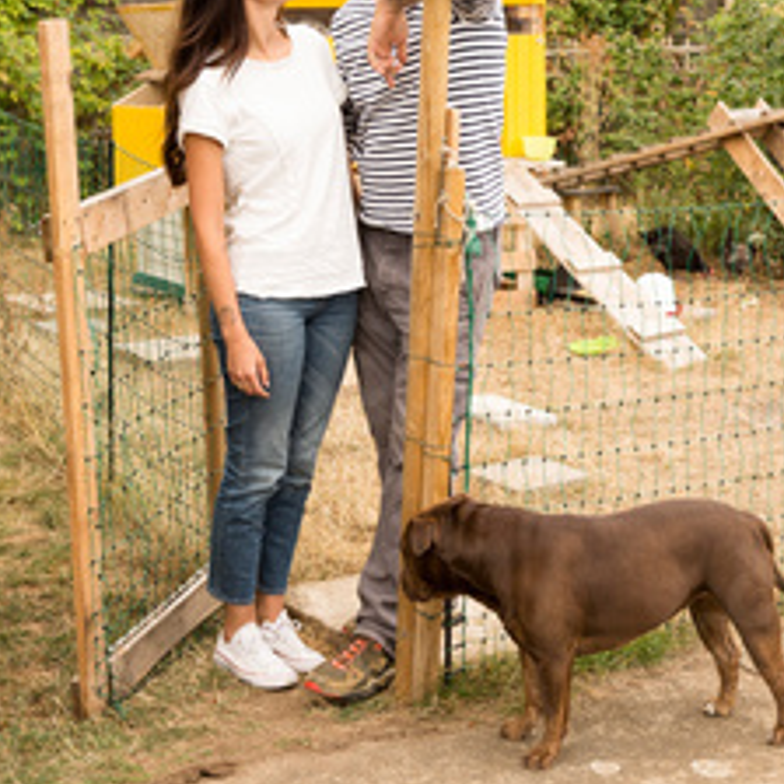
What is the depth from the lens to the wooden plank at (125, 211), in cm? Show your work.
Edge pixels: (78, 239), (186, 188)
Physical span across the line of sight ≈ 30.1 cm
Span in pixels = √((186 − 78)² + (239 − 188)²) = 119 px
Focal length ≈ 1540 px
Depth = focal length × physical span / span in pixels = 1540 × 30.1 / 119 = 389.5 cm
